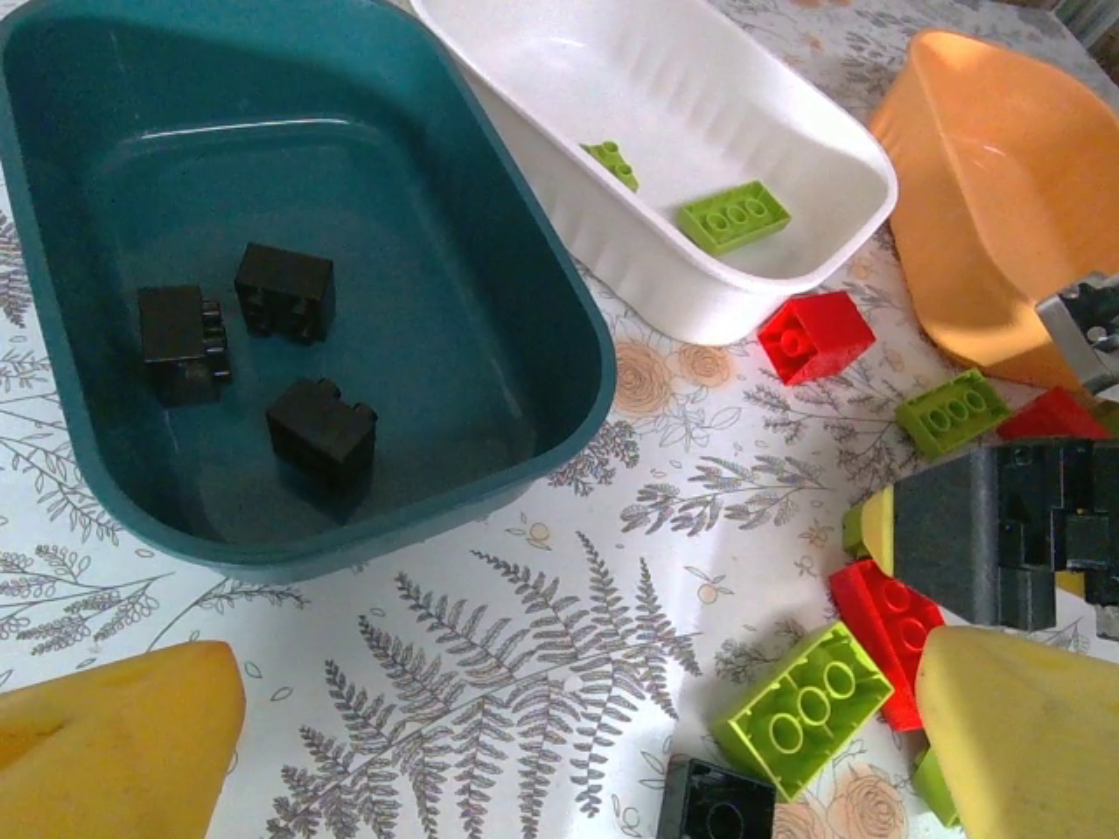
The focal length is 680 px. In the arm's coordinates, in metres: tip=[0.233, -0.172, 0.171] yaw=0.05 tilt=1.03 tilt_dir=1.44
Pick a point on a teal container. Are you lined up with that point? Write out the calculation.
Teal container: at (577, 352)
Spot straight below the gripper: (438, 767)
Error right in the image ≈ 0.032 m
Error up in the image ≈ 0.133 m
Image right, in the arm's axes = (cos(yaw), sin(yaw)) = (cos(0.05), sin(0.05)) = (0.999, 0.050)
Image up, in the arm's axes = (-sin(yaw), cos(yaw)) = (-0.050, 0.999)
Move = error right × image right + error up × image up = 0.032 × (0.999, 0.050) + 0.133 × (-0.050, 0.999) = (0.025, 0.134) m
New position = tip + move = (0.233, -0.172) + (0.025, 0.134) = (0.258, -0.038) m
Distance to move = √(0.025² + 0.134²) = 0.136 m
Lined up (within 0.02 m)? 0.136 ≥ 0.02, so no
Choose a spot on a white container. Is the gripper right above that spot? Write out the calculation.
White container: at (770, 298)
Spot straight below the gripper: (438, 767)
Error right in the image ≈ 0.116 m
Error up in the image ≈ 0.174 m
Image right, in the arm's axes = (cos(yaw), sin(yaw)) = (cos(0.05), sin(0.05)) = (0.999, 0.050)
Image up, in the arm's axes = (-sin(yaw), cos(yaw)) = (-0.050, 0.999)
Move = error right × image right + error up × image up = 0.116 × (0.999, 0.050) + 0.174 × (-0.050, 0.999) = (0.107, 0.180) m
New position = tip + move = (0.233, -0.172) + (0.107, 0.180) = (0.340, 0.008) m
Distance to move = √(0.107² + 0.180²) = 0.209 m
Lined up (within 0.02 m)? 0.209 ≥ 0.02, so no
